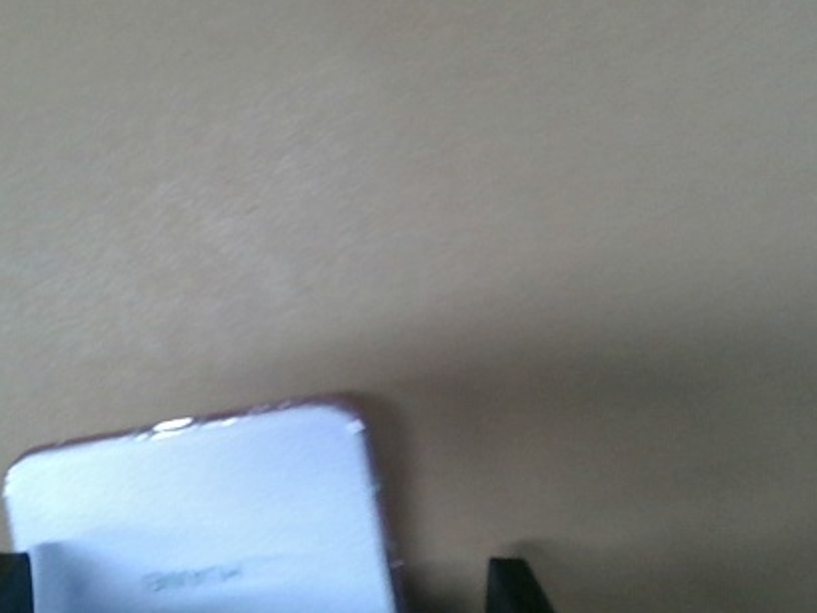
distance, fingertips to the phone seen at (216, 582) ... 0.016 m
